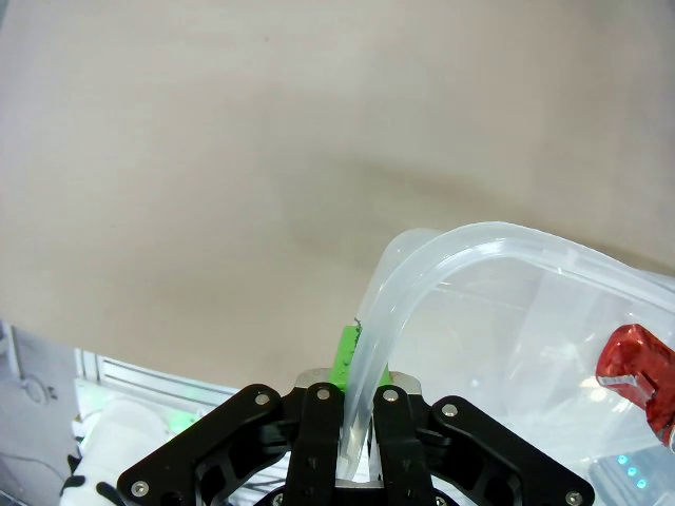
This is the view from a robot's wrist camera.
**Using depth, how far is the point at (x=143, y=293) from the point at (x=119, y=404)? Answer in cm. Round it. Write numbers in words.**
thirty-three centimetres

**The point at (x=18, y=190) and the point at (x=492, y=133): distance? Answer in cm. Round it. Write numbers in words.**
forty-eight centimetres

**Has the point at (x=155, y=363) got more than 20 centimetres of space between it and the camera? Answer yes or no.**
yes

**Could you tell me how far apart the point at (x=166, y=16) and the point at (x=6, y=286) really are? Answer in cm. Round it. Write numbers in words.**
thirty-six centimetres

